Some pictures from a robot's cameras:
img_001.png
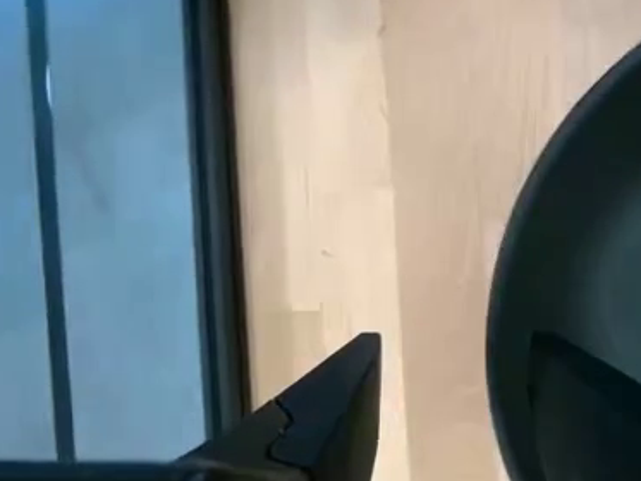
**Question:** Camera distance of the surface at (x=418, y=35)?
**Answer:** I'd estimate 30.1 cm.

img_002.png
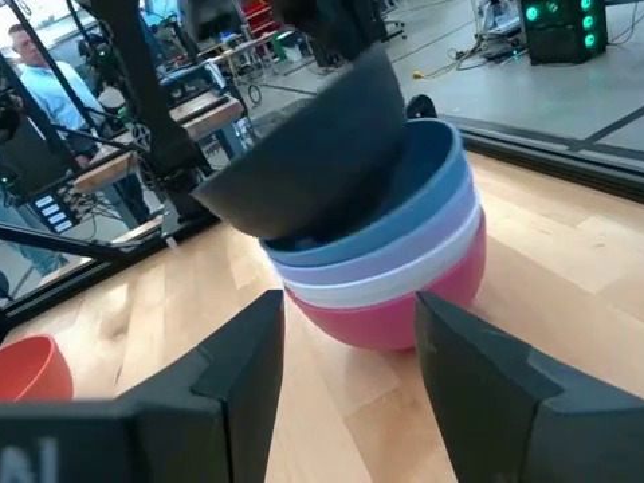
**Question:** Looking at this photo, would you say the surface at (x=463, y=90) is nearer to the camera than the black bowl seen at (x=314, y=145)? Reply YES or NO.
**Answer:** NO

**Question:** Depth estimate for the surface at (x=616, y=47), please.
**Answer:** 295.9 cm.

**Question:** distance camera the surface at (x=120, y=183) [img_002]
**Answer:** About 177.3 cm.

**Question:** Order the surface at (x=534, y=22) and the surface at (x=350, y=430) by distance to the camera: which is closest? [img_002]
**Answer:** Going with the surface at (x=350, y=430).

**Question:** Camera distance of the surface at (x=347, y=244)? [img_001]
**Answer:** 31.7 cm, roughly.

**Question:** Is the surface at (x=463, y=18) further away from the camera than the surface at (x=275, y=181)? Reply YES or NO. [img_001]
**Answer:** NO

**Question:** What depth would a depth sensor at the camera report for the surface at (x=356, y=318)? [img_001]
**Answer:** 31.3 cm, roughly.

